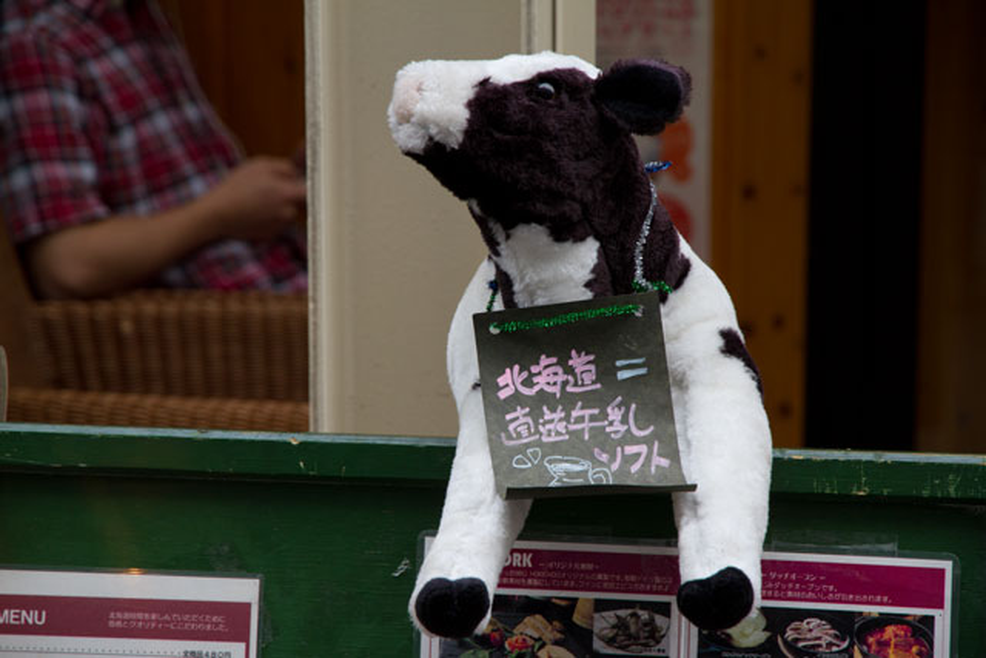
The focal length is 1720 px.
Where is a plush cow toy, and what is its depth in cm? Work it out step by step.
Pixel: (578, 251)
Edge pixels: (523, 57), (694, 621)
Size in pixels = √((694 - 523)² + (621 - 57)²) = 589 px
Real size ≈ 58.0 cm
Distance = focal length × real size / size in pixels = 1720 × 58.0 / 589 = 169.4 cm
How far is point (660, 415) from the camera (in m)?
1.745
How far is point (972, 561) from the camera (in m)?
1.877
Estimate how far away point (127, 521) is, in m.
1.972
